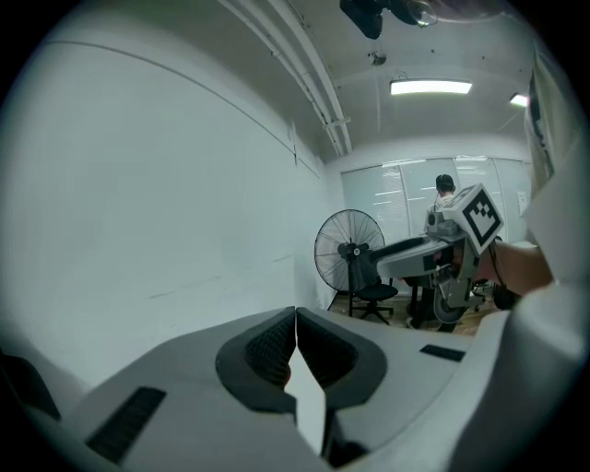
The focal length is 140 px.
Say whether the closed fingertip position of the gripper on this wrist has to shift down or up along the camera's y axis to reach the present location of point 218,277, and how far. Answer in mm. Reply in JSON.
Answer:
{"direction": "down", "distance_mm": 144}

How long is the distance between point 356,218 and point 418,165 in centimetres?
203.5

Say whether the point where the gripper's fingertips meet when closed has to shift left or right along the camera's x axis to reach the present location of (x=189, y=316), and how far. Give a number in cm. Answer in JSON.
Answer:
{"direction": "left", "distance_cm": 43.9}

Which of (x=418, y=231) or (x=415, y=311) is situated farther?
(x=418, y=231)

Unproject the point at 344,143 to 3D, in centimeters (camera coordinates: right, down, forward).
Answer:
(88.4, -167.6, 215.6)

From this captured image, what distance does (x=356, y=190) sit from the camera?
96.05 inches

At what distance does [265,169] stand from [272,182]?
112 millimetres

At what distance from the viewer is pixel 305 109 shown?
80.86 inches

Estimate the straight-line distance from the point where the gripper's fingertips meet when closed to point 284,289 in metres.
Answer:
1.01

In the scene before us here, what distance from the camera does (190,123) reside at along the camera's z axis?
47.2 centimetres

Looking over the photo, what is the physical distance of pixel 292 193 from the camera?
1.33m

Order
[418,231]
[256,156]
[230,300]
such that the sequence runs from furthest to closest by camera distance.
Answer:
[418,231]
[256,156]
[230,300]

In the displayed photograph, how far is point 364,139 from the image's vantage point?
225.3 cm

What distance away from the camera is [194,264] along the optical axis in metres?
0.50

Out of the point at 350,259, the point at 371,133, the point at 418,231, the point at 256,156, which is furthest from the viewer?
the point at 371,133

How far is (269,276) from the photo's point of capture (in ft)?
3.01

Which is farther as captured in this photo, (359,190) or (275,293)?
(359,190)

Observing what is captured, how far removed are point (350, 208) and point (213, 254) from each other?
2.48 metres

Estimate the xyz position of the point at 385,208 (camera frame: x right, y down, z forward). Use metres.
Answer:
(1.616, -0.492, 2.205)

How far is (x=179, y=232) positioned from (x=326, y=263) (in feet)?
3.96

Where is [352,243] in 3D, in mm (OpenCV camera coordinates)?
(554, 73, 1283)

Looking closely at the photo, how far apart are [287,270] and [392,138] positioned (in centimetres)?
298.5

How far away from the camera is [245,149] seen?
81.2 cm

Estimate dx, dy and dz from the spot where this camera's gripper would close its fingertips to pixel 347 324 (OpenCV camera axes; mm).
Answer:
(24, 1, -36)

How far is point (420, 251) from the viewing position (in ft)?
0.45

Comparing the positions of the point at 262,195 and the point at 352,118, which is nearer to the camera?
the point at 262,195

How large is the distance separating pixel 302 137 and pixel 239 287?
6.786 feet
